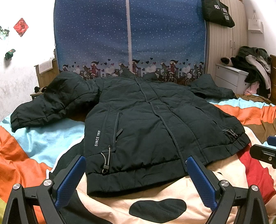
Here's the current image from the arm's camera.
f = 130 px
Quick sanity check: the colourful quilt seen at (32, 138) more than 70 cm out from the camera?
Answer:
No
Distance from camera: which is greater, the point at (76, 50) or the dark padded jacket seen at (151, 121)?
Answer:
point at (76, 50)
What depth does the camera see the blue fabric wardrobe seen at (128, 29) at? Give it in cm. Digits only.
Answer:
95.2
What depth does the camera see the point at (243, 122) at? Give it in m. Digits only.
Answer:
0.429
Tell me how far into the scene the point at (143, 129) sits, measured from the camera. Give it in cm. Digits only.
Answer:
31.2
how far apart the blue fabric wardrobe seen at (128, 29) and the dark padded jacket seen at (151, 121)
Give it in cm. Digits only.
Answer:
98.9
